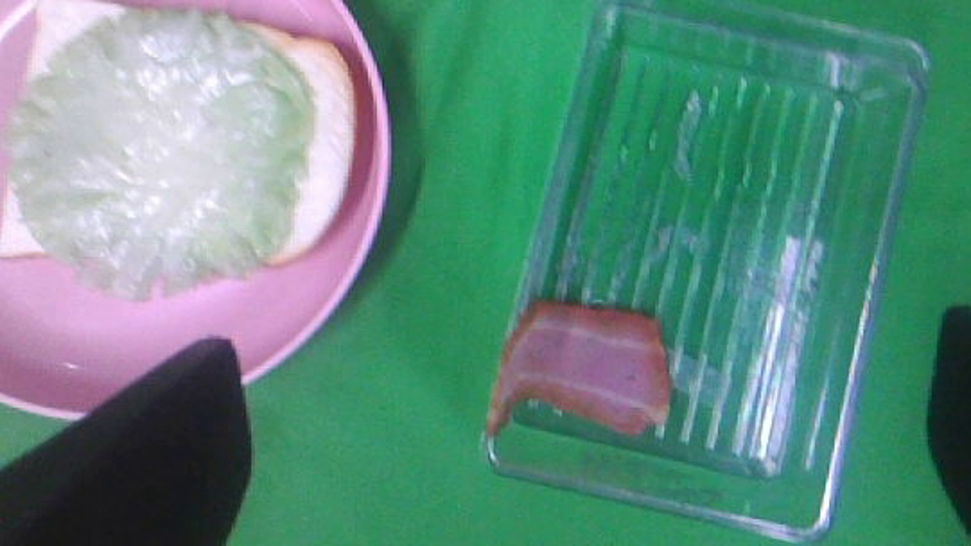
How far are you from the plate seen at (x=76, y=343)? Measure from the fingertips. Measure in mm. Reply in plain English.
Answer: 319mm.
How far are you from the bacon? Measure from the fingertips. Measure in mm. Reply in plain English.
Answer: 261mm.
